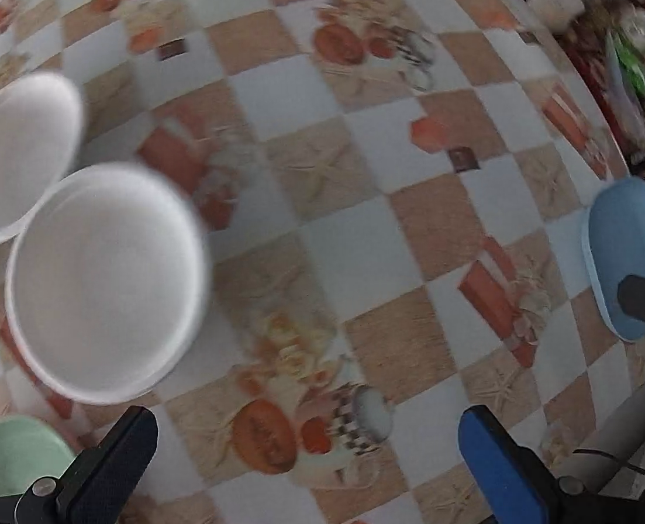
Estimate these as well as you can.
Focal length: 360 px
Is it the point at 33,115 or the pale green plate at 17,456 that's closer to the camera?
the pale green plate at 17,456
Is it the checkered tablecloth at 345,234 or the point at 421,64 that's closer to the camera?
the checkered tablecloth at 345,234
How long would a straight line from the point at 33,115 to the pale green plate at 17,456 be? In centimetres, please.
about 29.5 centimetres
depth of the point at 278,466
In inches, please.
about 8.7 inches
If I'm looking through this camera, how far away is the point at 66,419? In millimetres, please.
about 201 millimetres
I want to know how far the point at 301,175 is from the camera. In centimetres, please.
about 25.7 centimetres
